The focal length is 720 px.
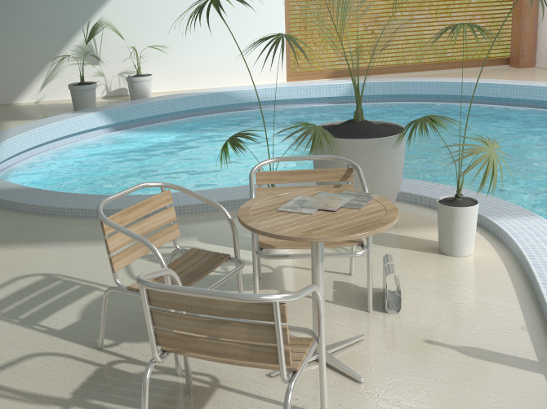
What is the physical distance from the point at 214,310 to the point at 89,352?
1263mm

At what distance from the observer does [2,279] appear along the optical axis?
14.4 ft

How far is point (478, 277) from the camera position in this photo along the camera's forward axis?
14.0ft

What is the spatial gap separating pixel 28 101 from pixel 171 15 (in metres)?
2.59

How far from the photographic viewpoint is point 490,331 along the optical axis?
12.0 feet

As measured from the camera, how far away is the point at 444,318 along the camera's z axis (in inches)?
149

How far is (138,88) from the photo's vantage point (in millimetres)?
10678

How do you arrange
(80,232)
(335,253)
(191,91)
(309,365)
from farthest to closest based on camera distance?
1. (191,91)
2. (80,232)
3. (335,253)
4. (309,365)

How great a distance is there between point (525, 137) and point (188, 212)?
492 centimetres

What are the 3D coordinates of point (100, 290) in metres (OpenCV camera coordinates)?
(-1.01, 0.50, 4.20)

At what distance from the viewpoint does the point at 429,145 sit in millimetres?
8505

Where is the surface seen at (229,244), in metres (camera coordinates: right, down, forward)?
(-0.30, 0.27, 4.86)

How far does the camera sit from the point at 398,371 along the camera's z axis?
10.9 ft

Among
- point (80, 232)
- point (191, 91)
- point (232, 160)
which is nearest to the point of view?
point (80, 232)

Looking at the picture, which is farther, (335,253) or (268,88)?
(268,88)

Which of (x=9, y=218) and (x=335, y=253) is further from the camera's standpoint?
(x=9, y=218)

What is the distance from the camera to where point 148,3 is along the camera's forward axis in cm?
1095

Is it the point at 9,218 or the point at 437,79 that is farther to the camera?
the point at 437,79

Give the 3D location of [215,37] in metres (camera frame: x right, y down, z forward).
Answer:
(-0.93, -2.67, 11.36)

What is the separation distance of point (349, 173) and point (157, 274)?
163 cm

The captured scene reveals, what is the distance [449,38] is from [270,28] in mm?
7894

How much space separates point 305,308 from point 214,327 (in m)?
1.44

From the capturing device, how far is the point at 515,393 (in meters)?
3.14
